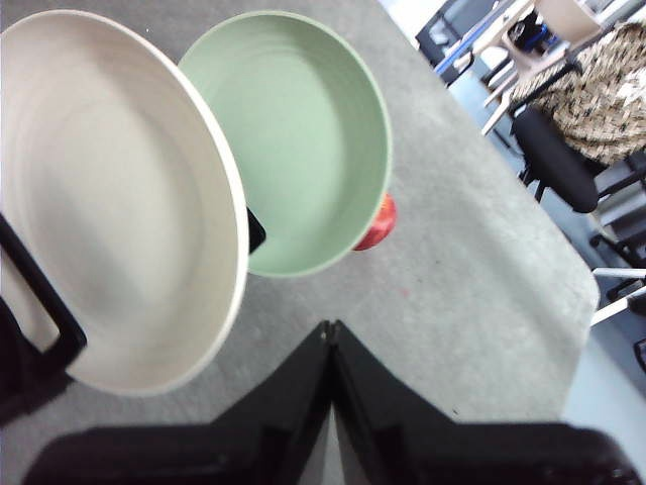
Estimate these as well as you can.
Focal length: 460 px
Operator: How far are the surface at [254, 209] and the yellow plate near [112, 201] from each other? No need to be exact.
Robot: 12cm
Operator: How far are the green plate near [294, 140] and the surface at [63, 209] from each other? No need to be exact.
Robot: 17cm
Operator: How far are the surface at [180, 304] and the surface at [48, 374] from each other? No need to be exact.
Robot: 10cm
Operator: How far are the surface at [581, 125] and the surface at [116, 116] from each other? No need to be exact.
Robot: 229cm
